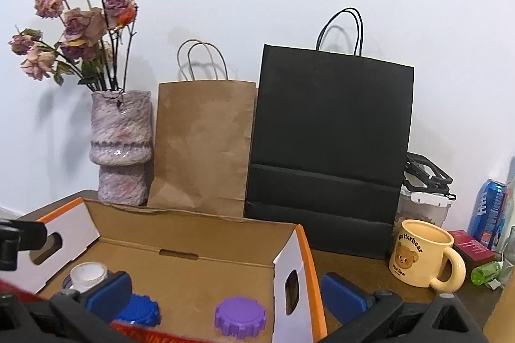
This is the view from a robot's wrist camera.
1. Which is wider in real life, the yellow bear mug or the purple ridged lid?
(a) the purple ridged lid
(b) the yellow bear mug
b
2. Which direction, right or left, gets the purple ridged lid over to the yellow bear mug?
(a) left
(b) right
b
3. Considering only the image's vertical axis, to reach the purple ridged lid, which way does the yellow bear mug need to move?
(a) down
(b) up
a
